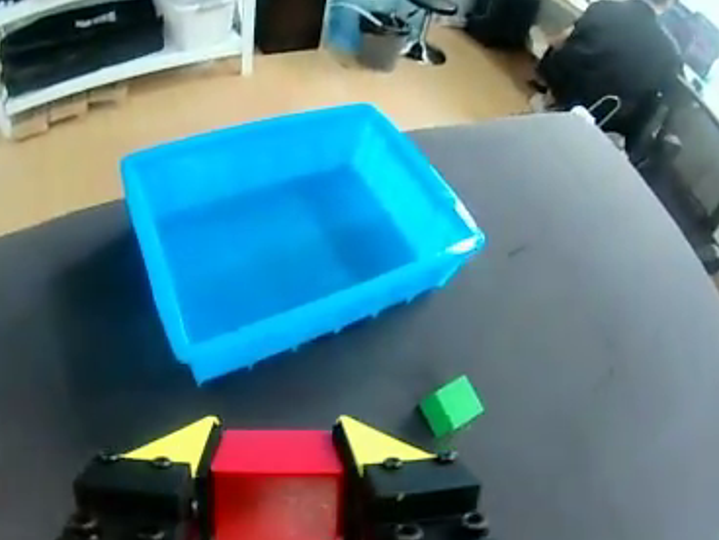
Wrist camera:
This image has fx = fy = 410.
Work out how far the spot at pixel (137,290) is from the camera's viewpoint. Give it in cm. 28.3 cm or so.
What's the distance to the spot at pixel (327,6) from the camera position in cm? Close to 178.0 cm.
distance from the spot at pixel (63,276) to the spot at pixel (137,290) in cm? Roughly 7.0 cm in a straight line.
